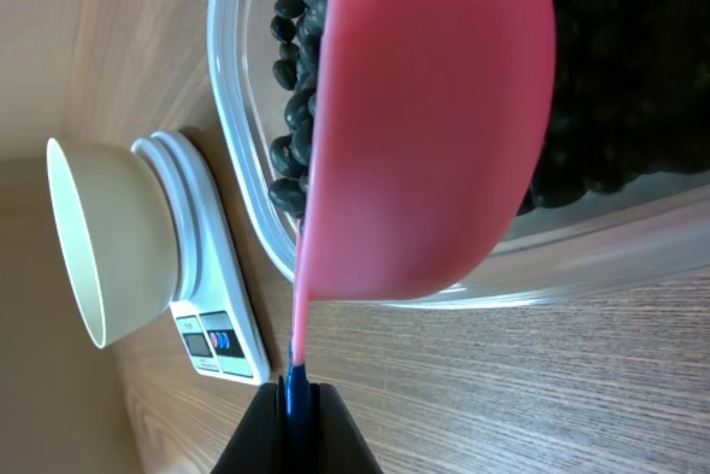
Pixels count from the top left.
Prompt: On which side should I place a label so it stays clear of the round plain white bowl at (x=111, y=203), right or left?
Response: Right.

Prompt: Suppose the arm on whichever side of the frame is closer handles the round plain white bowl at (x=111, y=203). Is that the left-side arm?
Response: Yes.

